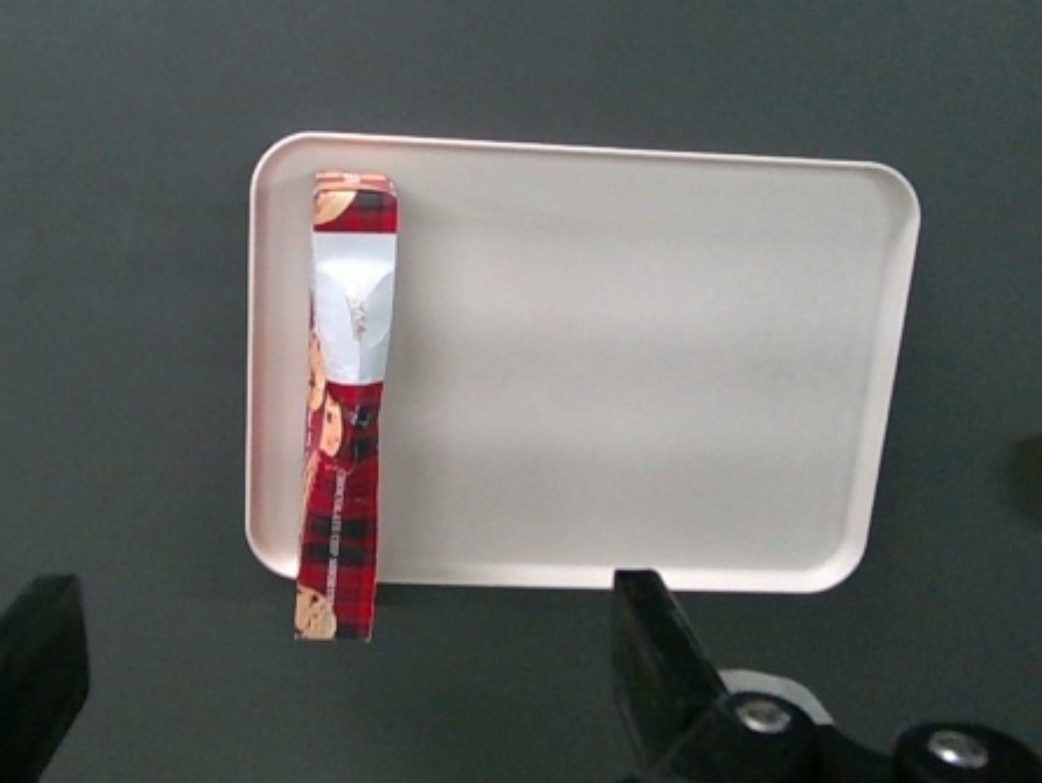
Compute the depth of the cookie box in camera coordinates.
~0.427 m
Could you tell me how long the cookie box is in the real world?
~0.228 m
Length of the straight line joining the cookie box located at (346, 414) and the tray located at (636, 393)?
~0.180 m
